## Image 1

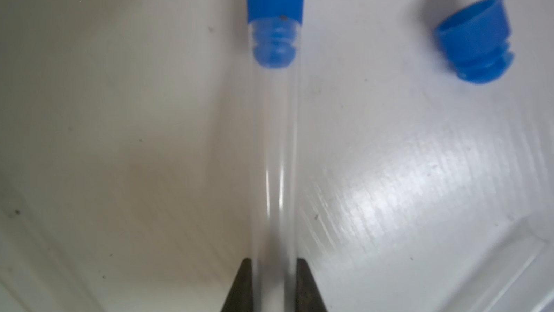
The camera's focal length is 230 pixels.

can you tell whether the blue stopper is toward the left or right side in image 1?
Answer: right
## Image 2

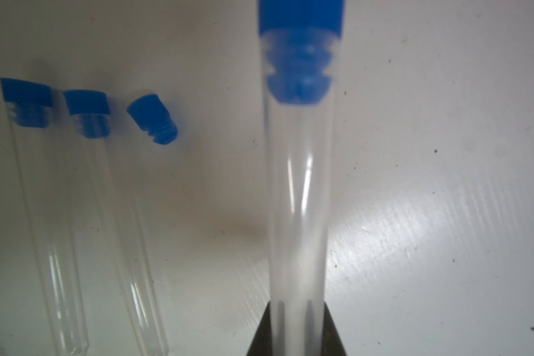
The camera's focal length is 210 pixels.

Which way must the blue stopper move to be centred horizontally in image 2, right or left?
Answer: right
